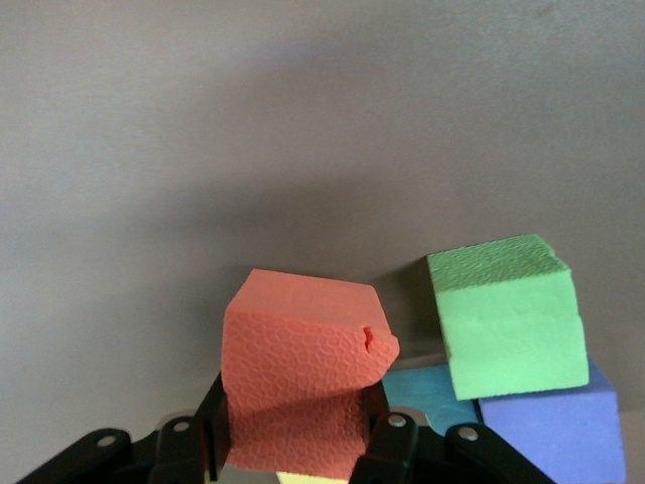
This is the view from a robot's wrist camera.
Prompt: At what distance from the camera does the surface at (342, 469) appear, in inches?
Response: approximately 5.3 in

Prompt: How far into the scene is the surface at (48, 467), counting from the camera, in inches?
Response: approximately 3.8 in

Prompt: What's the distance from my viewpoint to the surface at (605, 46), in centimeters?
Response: approximately 18.5 cm

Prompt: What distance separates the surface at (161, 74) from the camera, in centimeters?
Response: approximately 22.3 cm

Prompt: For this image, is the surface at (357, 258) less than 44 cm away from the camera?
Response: yes

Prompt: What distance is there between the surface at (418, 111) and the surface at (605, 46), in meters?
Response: approximately 0.090 m

